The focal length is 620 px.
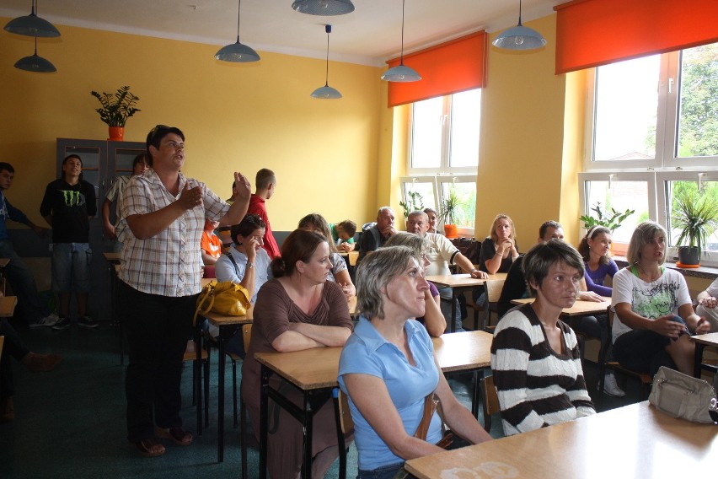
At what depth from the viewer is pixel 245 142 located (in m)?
8.19

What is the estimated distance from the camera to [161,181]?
324 cm

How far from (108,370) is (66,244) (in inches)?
83.0

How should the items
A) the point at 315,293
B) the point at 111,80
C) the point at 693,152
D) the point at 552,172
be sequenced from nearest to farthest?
the point at 315,293 → the point at 693,152 → the point at 552,172 → the point at 111,80

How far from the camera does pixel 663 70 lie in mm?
5426

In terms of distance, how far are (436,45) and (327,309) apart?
5.60 meters

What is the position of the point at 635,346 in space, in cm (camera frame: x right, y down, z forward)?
(170, 65, 378)

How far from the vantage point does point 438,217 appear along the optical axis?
816 centimetres

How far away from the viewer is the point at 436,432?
2.08 meters

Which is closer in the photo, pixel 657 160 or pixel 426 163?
pixel 657 160

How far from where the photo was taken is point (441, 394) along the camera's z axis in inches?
84.4

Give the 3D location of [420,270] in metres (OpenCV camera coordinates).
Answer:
(0.21, 0.11, 2.12)

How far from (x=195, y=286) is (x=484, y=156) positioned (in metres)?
4.58

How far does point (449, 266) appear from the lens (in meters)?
6.56

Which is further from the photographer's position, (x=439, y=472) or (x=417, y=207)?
(x=417, y=207)

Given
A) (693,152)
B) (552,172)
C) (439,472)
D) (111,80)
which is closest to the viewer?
(439,472)

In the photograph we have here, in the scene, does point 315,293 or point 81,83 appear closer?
point 315,293

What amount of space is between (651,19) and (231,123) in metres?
5.06

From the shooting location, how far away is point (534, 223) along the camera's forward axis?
6.39 m

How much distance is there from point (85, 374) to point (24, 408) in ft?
2.79

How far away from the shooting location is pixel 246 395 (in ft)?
9.33

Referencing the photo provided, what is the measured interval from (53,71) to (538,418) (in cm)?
595

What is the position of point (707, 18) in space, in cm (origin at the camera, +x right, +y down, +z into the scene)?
(274, -173, 484)
